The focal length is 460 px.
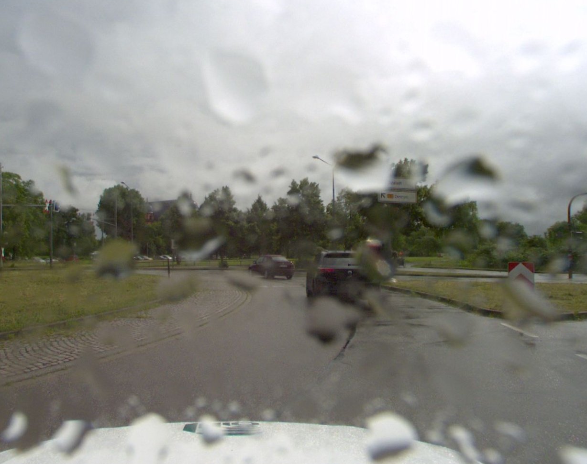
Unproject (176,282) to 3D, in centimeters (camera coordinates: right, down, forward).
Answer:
(-465, 196, 1758)

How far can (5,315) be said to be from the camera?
26.0 ft

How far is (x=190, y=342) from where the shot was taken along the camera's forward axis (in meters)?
7.20

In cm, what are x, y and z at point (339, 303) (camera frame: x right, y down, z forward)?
(110, 187, 1256)

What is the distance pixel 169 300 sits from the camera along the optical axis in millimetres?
12249

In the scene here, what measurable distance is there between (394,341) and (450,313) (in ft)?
14.7

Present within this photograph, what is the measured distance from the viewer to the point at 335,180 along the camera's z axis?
22384 mm

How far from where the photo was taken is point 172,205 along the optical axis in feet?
207

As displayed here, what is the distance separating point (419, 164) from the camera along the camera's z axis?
40776mm

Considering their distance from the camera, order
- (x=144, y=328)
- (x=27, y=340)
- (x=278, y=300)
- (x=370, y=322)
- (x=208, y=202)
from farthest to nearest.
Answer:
1. (x=208, y=202)
2. (x=278, y=300)
3. (x=370, y=322)
4. (x=144, y=328)
5. (x=27, y=340)

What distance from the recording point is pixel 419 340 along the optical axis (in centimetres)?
807

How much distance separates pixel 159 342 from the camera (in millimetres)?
7130

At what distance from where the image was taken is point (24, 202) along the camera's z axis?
55.2 meters

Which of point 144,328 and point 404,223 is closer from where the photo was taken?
point 144,328

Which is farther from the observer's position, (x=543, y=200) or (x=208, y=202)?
(x=208, y=202)

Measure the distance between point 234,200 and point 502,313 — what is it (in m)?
44.2

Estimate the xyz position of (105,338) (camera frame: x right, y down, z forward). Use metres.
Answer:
(-3.01, 1.67, 6.91)

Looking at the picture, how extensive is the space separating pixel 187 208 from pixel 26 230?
2257 centimetres

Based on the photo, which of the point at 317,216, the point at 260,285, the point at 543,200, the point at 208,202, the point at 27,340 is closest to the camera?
the point at 27,340

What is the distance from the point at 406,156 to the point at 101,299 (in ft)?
111

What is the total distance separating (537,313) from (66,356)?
10206 millimetres

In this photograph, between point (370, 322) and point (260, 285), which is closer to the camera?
point (370, 322)

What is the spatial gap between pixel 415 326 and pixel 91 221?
152 ft
